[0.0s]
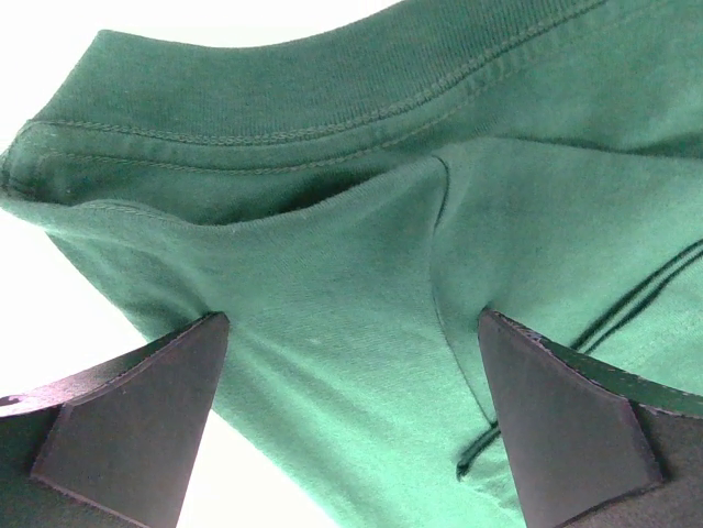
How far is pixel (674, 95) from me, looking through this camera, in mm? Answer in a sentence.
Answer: It's 119 mm away.
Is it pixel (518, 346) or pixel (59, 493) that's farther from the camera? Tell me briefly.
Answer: Pixel (518, 346), by depth.
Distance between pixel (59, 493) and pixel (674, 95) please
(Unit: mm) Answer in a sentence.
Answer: The distance is about 176 mm.
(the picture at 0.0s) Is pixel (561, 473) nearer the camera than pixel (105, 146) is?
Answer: yes
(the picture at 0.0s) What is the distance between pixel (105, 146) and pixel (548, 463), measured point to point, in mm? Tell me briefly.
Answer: Looks like 138 mm.
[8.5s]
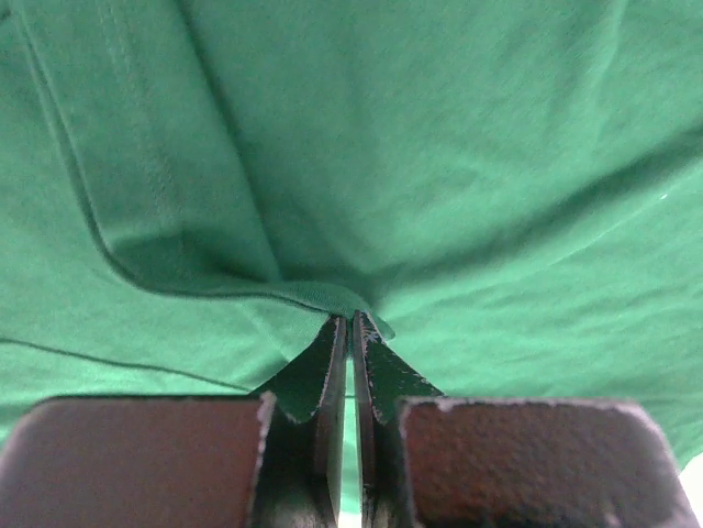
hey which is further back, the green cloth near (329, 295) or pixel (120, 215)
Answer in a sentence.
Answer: The green cloth near (329, 295) is deeper.
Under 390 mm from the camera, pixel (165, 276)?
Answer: yes
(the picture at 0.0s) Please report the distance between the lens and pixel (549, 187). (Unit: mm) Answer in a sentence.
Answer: It's about 128 mm away.
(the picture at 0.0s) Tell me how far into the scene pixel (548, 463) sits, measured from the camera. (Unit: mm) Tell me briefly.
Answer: Looks like 92 mm.
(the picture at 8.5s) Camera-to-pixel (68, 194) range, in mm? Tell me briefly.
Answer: Around 142 mm.
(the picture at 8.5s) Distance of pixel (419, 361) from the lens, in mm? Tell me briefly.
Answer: Somewhere near 225 mm.
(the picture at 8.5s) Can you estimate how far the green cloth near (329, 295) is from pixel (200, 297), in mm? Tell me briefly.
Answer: Around 52 mm, point to point.
